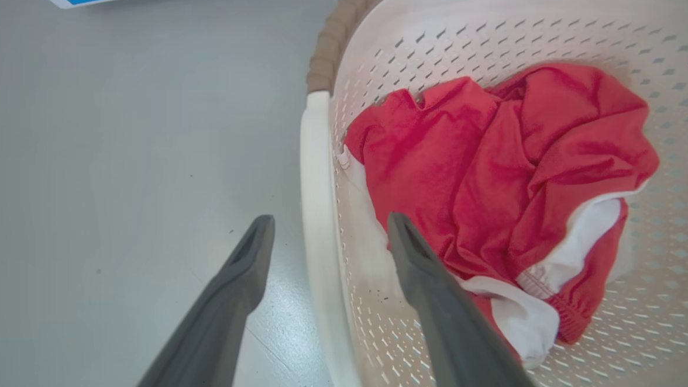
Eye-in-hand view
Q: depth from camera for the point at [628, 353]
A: approx. 191 millimetres
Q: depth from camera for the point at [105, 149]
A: approx. 236 millimetres
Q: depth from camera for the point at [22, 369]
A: approx. 236 millimetres
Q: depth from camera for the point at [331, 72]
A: approx. 112 millimetres
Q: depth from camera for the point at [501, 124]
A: approx. 217 millimetres
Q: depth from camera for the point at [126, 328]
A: approx. 246 millimetres
